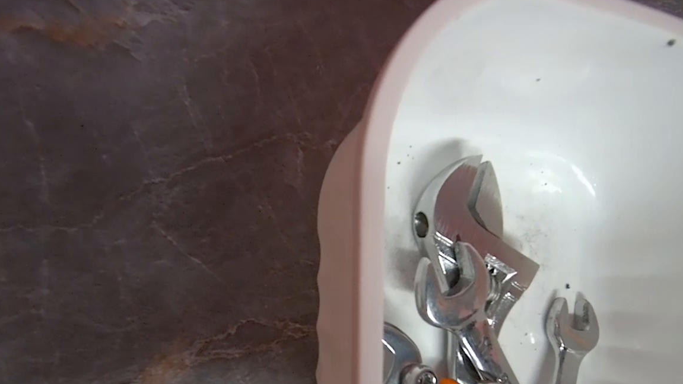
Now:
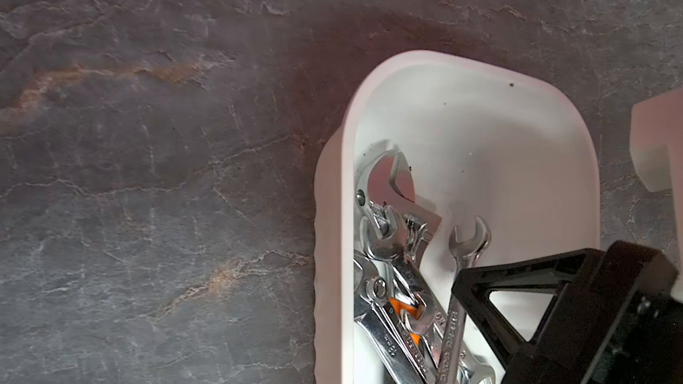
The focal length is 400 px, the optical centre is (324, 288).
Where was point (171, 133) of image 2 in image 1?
[77, 134]
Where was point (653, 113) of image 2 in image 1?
moved
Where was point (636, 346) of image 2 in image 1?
out of view
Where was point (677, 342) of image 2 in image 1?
moved
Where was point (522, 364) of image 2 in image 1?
moved
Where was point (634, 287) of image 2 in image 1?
moved
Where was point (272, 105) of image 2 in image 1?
[251, 86]
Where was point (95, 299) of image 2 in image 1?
out of view
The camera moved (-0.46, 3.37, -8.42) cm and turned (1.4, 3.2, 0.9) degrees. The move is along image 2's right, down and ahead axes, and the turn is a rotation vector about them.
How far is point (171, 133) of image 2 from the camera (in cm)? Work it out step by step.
Same point in image 1: (77, 134)
Lens distortion: small, but non-square pixels can throw off triangulation
Estimated depth ≈ 20.1 cm
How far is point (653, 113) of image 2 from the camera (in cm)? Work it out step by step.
Same point in image 1: it moved, so can't triangulate
Estimated depth ≈ 17.3 cm
